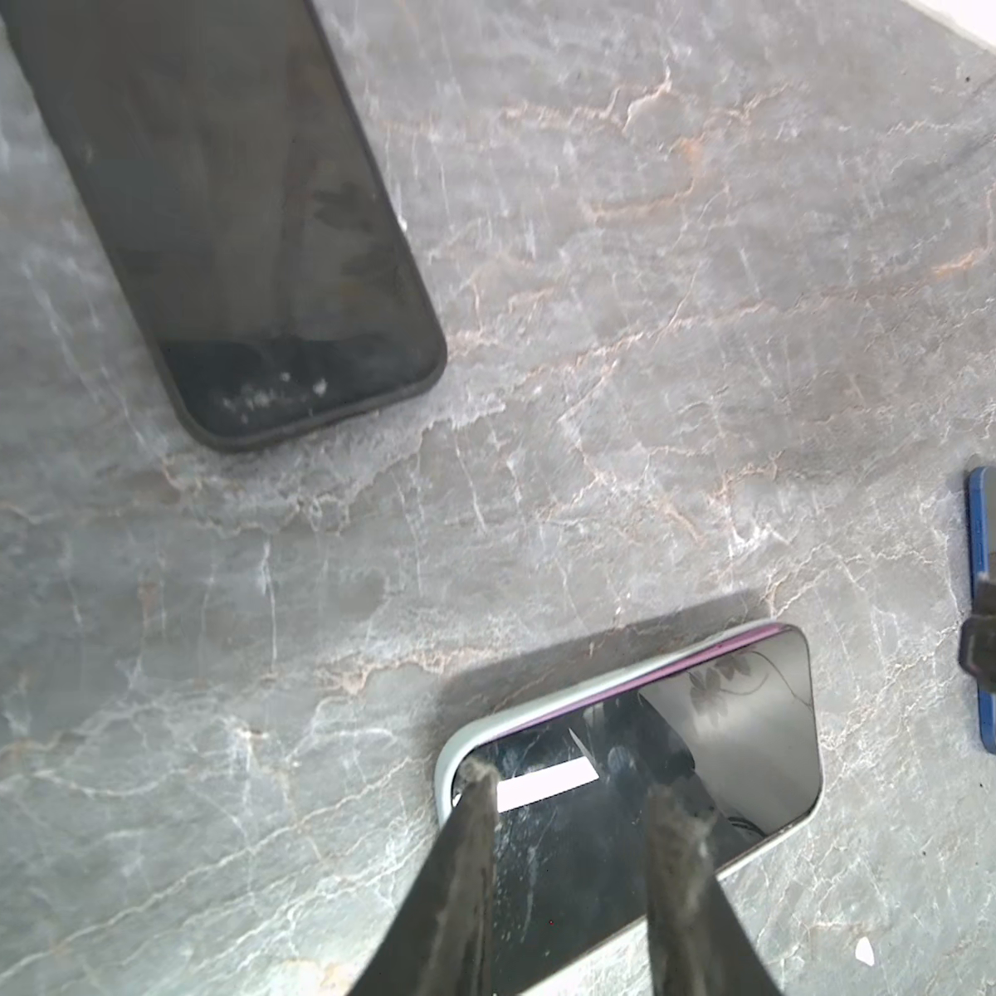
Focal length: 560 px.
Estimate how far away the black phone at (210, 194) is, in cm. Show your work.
Physical size ≈ 7.6 cm
Endpoints: (100, 238), (363, 135)
Size in the image = √((363 − 100)² + (238 − 135)²) = 282 px
Distance = focal length × physical size / size in the image = 560 × 7.6 / 282 = 15.1 cm
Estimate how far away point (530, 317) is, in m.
0.199
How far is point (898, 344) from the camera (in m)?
0.305
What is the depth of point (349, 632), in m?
0.158
